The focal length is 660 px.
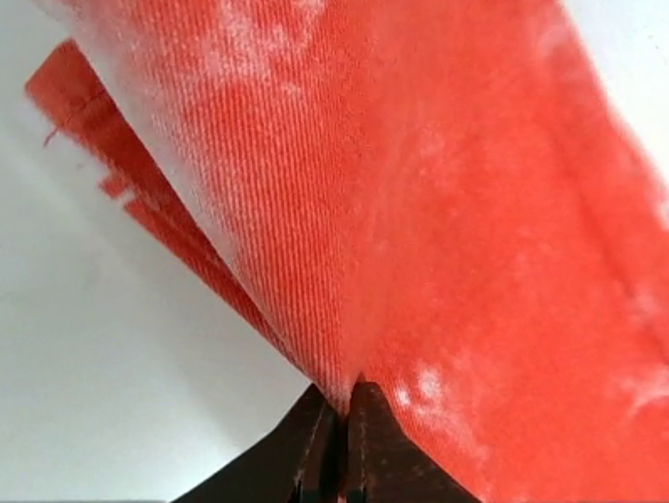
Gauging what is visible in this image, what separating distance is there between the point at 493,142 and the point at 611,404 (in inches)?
3.75

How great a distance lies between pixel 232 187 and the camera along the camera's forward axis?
5.31 inches

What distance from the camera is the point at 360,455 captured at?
95 mm

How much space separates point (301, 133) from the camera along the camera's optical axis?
0.140 metres

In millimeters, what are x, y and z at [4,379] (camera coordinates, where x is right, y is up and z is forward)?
(-107, -41, 214)

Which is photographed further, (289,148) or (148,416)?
(148,416)

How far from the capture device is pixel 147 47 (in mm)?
128

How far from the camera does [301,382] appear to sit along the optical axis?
0.223 m

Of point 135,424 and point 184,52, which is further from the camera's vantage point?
point 135,424

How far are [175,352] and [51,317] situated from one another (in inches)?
1.59

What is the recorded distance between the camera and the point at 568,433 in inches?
8.09

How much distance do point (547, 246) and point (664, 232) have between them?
1.91 inches

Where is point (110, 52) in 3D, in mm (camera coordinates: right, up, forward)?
(-42, 37, 129)

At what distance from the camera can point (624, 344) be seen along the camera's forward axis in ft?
0.700

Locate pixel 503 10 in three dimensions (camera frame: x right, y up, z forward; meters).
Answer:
(0.051, 0.073, 0.205)

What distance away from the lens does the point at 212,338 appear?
219 millimetres

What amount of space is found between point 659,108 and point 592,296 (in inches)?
2.79

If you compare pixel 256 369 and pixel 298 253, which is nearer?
pixel 298 253

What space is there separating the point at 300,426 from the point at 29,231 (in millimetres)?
139

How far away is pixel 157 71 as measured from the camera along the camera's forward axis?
130 millimetres

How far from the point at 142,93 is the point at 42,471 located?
0.490 ft
